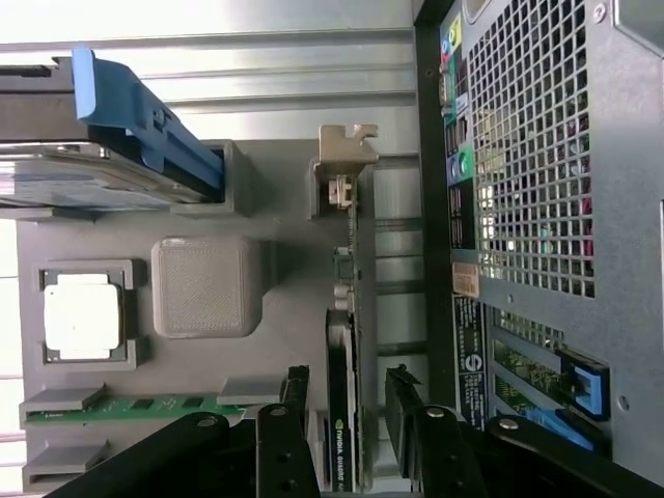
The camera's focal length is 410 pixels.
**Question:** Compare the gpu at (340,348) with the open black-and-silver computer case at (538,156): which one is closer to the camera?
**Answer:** The open black-and-silver computer case

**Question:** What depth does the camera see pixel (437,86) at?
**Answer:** 23.9 cm

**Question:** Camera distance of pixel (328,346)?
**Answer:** 18.2 cm

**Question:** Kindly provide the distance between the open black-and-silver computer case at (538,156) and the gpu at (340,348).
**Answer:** 11.0 cm

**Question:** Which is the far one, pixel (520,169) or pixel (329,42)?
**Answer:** Pixel (329,42)

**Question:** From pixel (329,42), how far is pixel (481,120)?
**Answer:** 12.0 cm

